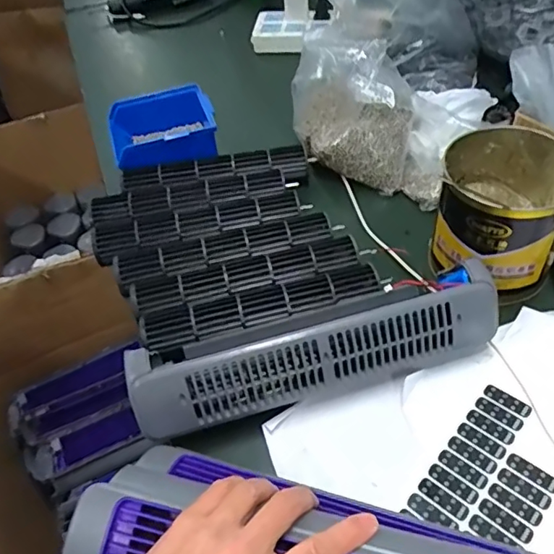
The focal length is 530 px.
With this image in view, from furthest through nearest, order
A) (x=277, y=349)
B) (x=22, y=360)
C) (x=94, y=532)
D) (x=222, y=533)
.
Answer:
(x=22, y=360)
(x=277, y=349)
(x=94, y=532)
(x=222, y=533)

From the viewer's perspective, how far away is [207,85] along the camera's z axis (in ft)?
3.163

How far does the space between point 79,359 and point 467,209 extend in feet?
2.623

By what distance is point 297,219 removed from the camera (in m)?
0.565

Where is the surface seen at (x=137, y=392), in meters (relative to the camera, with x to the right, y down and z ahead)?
(-0.106, 0.087, 0.408)

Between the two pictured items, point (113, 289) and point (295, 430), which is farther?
point (113, 289)

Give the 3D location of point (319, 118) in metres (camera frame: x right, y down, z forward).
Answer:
(0.054, -0.200, 0.674)

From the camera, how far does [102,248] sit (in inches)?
22.42

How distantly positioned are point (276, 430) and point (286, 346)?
79 mm

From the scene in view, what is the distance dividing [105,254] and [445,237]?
34.6 centimetres

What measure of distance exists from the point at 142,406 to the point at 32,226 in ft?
2.853

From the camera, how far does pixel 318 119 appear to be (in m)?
0.675

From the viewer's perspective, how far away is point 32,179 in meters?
1.272

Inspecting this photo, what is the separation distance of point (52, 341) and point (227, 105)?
0.522 m

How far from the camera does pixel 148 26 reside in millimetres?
945

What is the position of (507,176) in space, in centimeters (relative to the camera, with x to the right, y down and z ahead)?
(23.7, -10.4, 54.0)

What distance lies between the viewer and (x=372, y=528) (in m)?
0.324

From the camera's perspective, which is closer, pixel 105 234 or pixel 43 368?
pixel 105 234

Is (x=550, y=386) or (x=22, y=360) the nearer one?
(x=550, y=386)

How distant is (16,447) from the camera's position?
39.59 inches

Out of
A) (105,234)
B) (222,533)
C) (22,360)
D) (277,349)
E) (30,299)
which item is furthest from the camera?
(22,360)

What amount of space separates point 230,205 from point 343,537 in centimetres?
37.3

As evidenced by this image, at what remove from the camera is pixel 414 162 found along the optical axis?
643 mm
